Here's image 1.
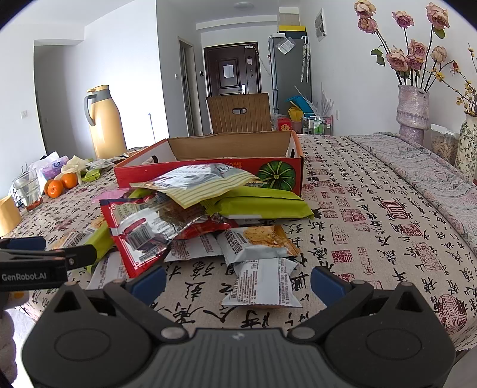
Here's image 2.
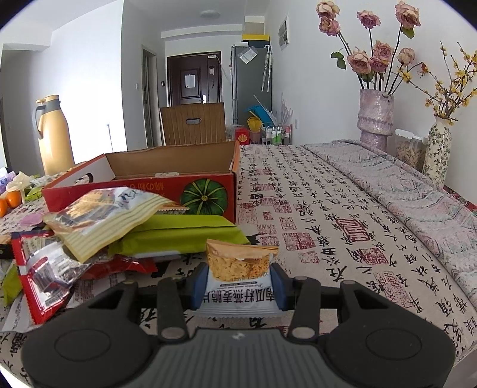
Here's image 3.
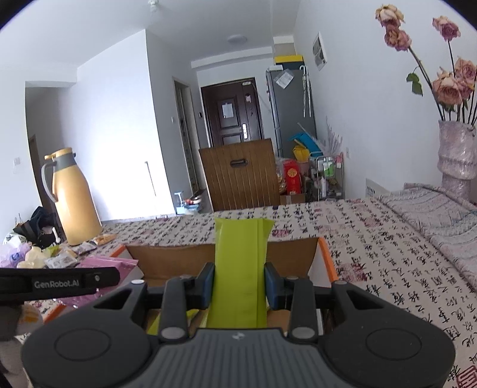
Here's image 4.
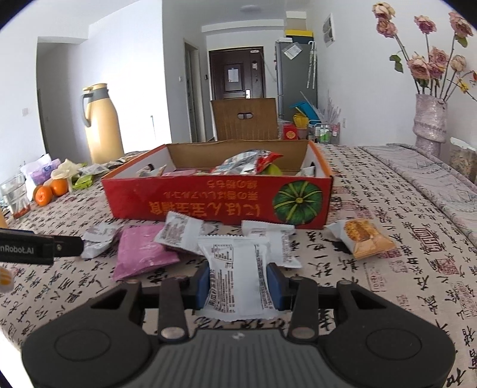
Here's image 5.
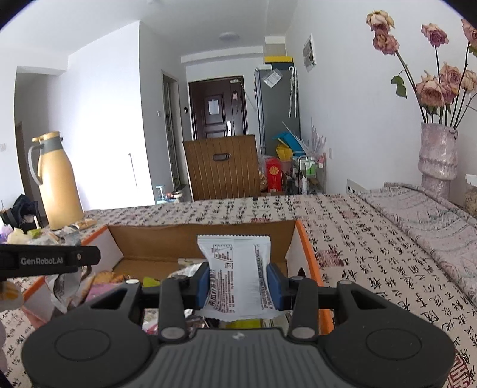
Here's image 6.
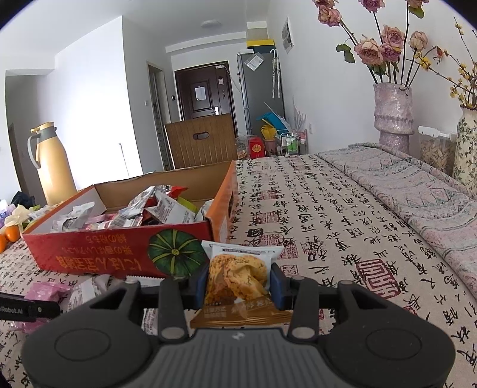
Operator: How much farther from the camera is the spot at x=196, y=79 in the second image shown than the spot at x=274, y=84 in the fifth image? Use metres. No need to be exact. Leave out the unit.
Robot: 1.49
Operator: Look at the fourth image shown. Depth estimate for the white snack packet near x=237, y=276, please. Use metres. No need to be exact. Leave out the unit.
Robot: 0.13
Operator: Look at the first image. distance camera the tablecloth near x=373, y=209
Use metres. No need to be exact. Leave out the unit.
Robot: 0.29
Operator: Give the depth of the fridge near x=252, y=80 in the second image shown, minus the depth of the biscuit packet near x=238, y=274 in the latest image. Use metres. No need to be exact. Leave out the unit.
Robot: 2.56
